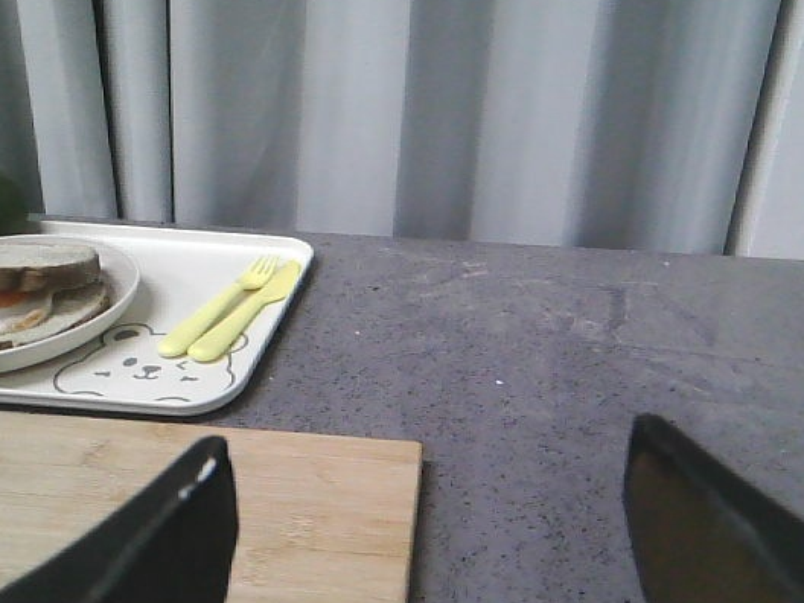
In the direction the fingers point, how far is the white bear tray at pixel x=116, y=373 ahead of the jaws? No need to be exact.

14 in

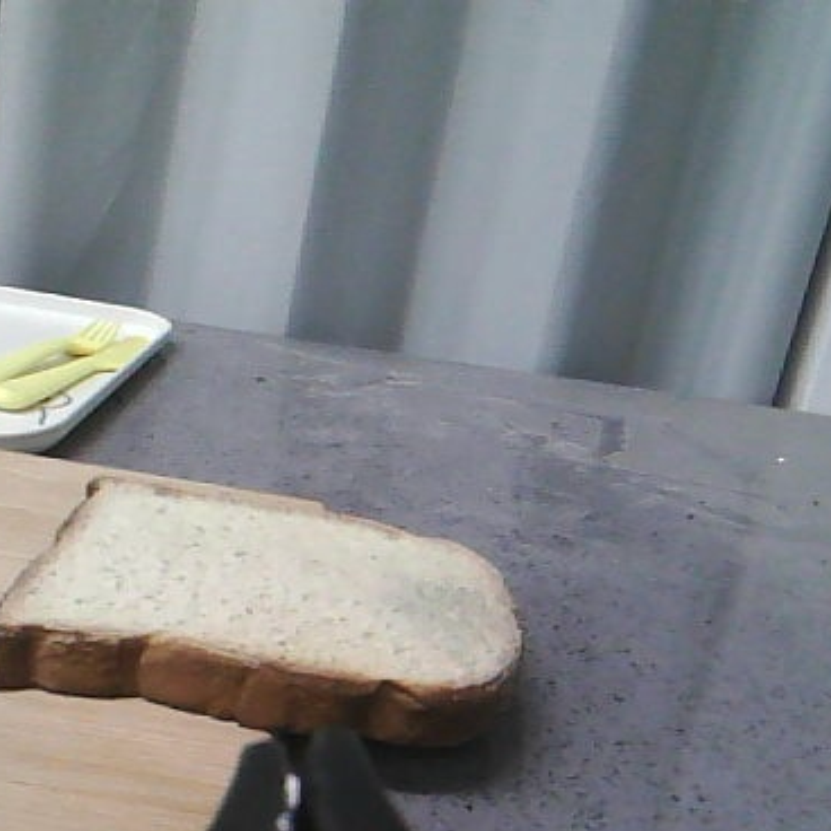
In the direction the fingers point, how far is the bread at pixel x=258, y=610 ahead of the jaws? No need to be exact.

7 in

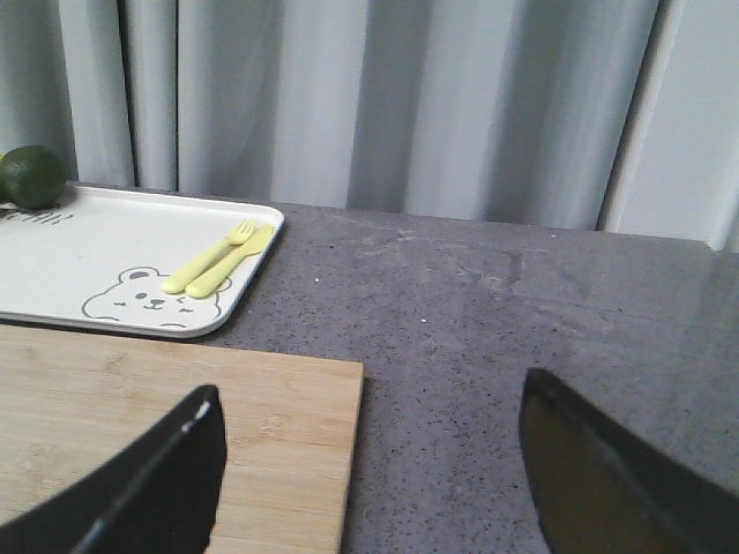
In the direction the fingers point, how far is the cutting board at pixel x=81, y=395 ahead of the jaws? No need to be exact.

9 in

